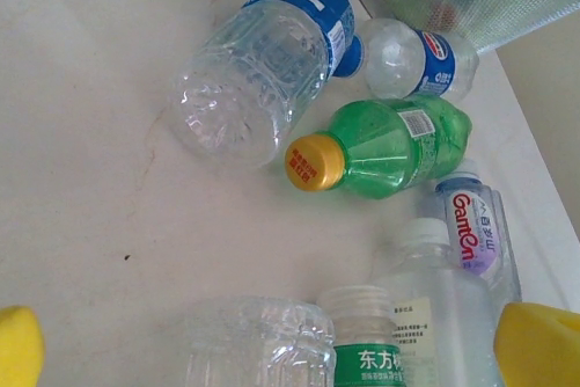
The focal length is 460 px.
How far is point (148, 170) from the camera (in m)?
0.21
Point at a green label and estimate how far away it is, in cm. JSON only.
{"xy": [366, 365], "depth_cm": 20.3}
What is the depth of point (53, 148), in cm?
19.0
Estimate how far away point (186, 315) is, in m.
0.20
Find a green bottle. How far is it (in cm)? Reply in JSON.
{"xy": [381, 147], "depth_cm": 25.3}
